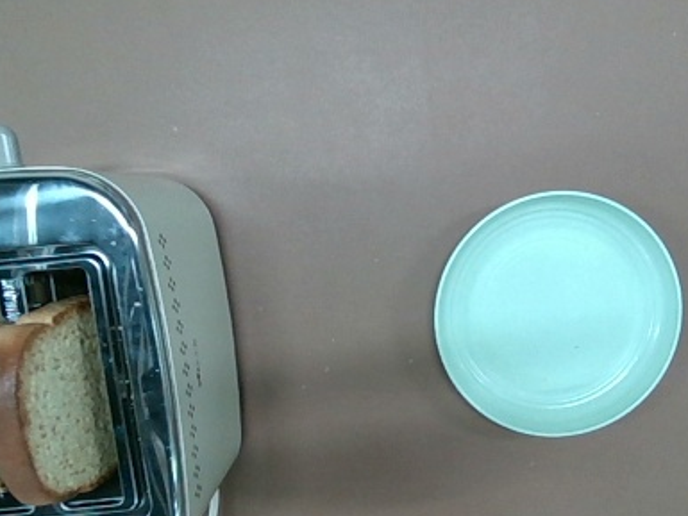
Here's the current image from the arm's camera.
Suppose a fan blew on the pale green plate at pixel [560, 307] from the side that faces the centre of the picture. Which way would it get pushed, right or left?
right
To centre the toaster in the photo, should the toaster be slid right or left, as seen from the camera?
right
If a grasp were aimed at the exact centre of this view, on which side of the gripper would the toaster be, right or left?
left
